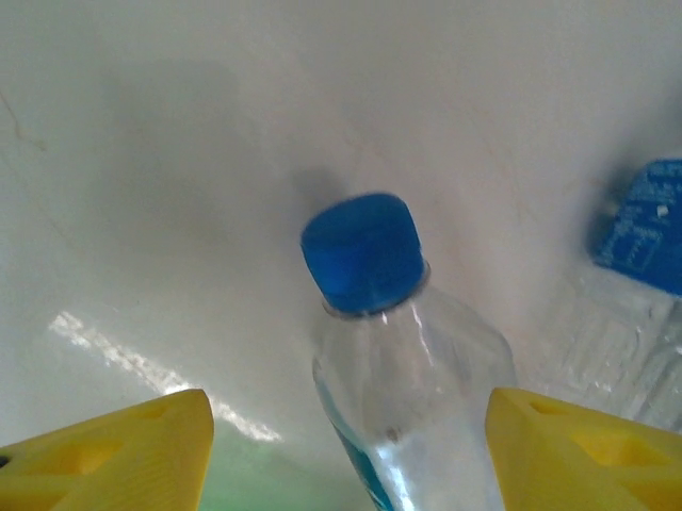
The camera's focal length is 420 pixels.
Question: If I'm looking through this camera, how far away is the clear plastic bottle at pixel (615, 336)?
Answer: Roughly 20.8 cm from the viewpoint.

